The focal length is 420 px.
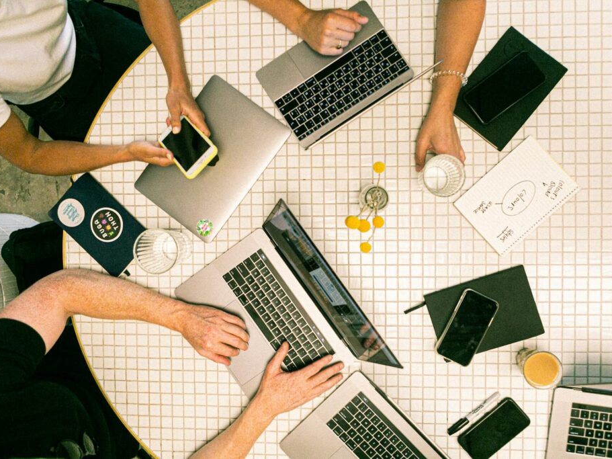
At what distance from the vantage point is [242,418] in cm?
110

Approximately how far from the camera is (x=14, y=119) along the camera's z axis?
111 cm

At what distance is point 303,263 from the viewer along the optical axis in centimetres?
106

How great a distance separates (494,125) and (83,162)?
1.12m

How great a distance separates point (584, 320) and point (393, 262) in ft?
1.67

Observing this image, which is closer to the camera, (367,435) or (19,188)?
(367,435)

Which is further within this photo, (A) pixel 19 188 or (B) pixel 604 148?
(A) pixel 19 188

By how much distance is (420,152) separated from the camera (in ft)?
3.55

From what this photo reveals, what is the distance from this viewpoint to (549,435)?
3.50ft

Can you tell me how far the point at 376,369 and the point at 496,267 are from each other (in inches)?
16.4

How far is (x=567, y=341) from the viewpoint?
108 cm

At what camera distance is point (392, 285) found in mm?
1124

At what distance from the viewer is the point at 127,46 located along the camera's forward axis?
4.46 feet

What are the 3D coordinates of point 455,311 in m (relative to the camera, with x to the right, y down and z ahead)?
(0.39, 0.21, 1.08)

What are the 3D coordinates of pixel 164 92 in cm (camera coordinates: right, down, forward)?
(-40, -39, 119)

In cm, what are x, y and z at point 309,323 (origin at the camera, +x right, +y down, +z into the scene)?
(1, 25, 111)

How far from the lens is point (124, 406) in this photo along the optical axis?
1.19 m

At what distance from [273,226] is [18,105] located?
34.6 inches

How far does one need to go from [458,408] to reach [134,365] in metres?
0.90

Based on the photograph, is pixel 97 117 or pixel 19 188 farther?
pixel 19 188

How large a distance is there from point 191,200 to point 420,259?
0.64 m
